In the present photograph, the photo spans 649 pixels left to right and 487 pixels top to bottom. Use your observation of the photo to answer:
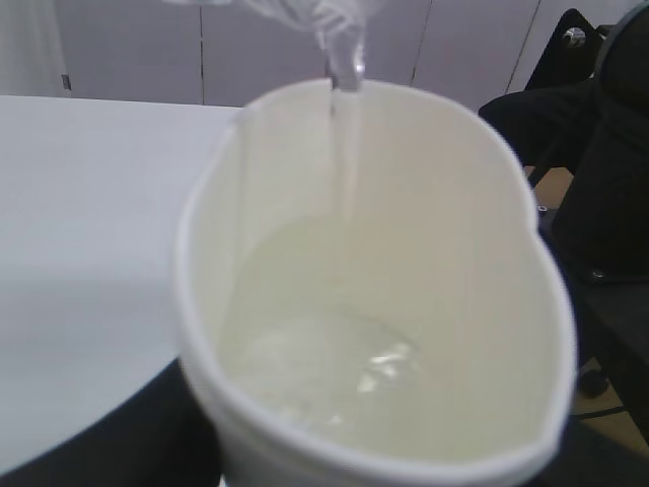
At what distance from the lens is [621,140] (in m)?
0.292

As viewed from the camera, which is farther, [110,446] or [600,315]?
[600,315]

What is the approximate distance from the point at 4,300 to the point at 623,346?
0.359 meters

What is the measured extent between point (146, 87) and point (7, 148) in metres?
1.175

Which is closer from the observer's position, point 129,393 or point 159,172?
point 129,393

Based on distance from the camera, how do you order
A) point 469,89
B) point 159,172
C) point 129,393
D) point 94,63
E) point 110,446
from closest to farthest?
point 110,446 → point 129,393 → point 159,172 → point 94,63 → point 469,89

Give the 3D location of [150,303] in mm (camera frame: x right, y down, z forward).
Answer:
(-107, 47, 307)

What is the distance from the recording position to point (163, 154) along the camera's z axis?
445 mm

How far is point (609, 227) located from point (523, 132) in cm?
95.1

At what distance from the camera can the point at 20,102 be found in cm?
48.7

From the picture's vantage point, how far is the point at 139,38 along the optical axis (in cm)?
142.0

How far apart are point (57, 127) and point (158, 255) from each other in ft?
0.682

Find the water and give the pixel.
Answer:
[346, 143]

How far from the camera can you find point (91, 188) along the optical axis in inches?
15.45

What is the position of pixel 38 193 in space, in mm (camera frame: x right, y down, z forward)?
(-216, -26, 379)

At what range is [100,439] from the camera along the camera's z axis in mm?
63

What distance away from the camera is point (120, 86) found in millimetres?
1485

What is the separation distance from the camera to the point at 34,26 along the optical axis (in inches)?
47.53
